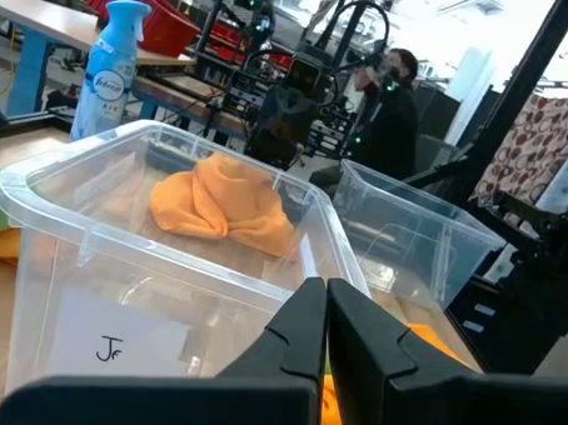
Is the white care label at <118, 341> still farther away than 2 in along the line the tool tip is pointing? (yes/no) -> Yes
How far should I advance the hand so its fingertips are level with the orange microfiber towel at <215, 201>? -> Roughly 27.3 cm
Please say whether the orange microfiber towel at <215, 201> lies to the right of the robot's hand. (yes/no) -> No
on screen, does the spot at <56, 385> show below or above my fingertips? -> Below
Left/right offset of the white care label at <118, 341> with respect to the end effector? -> Left: 10.0 cm
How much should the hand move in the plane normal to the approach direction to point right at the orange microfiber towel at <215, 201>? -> Left: 8.3 cm, down: 5.2 cm
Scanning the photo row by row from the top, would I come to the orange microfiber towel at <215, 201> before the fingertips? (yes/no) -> Yes
